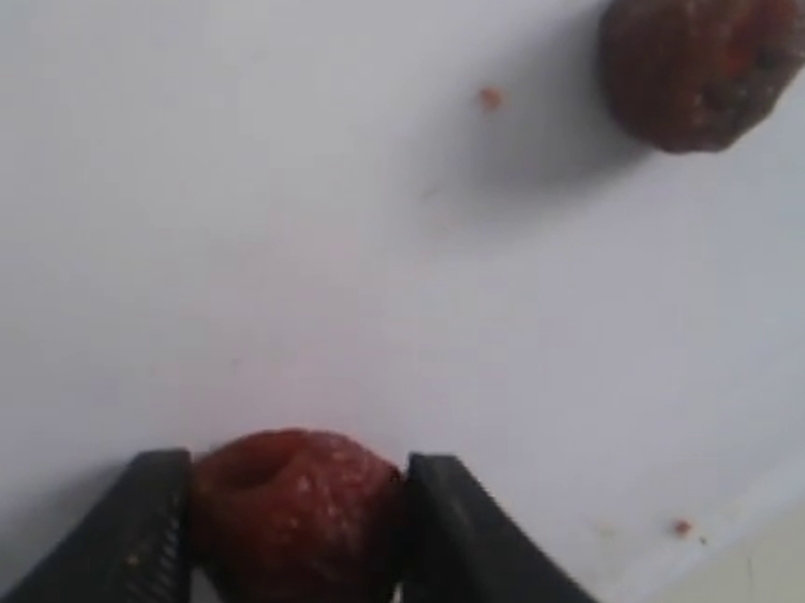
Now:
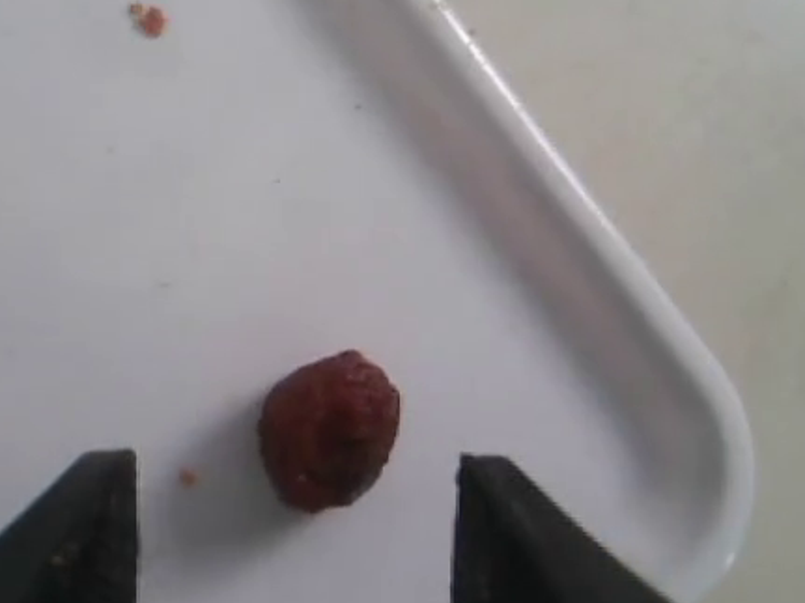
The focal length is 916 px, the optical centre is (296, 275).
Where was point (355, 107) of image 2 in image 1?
out of view
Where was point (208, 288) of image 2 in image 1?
out of view
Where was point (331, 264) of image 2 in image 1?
out of view
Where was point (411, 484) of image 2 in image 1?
[766, 144]
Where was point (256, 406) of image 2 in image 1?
[599, 7]
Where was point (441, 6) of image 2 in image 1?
out of view
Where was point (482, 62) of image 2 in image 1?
out of view
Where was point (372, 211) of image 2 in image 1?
out of view
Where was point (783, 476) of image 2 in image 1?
out of view
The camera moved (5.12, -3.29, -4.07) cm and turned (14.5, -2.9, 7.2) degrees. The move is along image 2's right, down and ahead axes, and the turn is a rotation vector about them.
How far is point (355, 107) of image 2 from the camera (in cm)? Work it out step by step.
Same point in image 1: out of view, so can't triangulate
Depth by eye ≈ 17.2 cm
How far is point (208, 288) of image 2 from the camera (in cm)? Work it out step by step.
Same point in image 1: out of view, so can't triangulate
Depth by eye ≈ 16.5 cm
